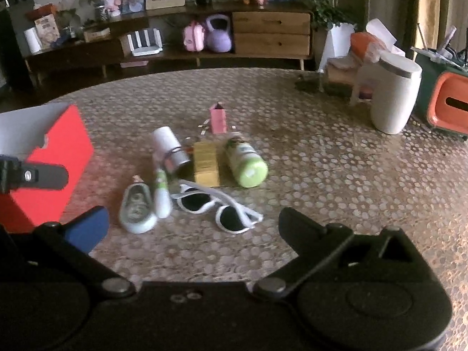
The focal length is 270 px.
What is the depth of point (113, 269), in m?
0.287
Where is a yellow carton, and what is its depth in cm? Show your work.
Pixel: (206, 162)
Edges: (193, 164), (218, 163)
Apparent size = √((218 − 193)² + (164 − 163)²) = 25 px
Actual size ≈ 3.5 cm
Depth = focal length × actual size ÷ apparent size = 270 × 3.5 ÷ 25 = 37.8 cm
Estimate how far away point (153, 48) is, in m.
1.942
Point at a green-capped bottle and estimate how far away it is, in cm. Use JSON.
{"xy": [245, 160], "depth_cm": 34.5}
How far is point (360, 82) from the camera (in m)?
0.432
